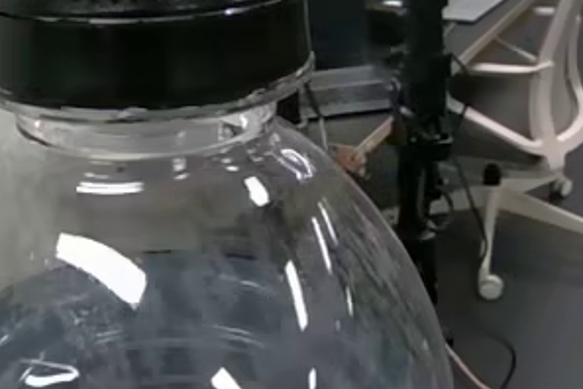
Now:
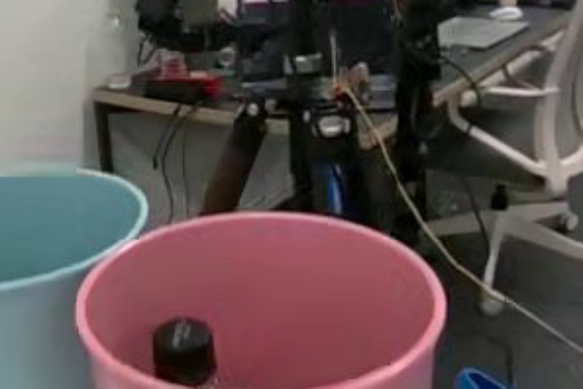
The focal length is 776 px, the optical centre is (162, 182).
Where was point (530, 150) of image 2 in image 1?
[526, 128]
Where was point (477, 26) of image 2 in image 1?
out of view
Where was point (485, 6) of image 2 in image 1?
out of view
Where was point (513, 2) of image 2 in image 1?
out of view
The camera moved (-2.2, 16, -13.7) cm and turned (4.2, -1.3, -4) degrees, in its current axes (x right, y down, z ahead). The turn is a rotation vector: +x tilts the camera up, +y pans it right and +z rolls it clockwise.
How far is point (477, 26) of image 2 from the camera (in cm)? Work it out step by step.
Match in image 1: out of view, so can't triangulate
Estimated depth ~ 236.9 cm
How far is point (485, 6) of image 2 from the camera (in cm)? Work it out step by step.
Match in image 1: out of view, so can't triangulate
Estimated depth ~ 267.2 cm
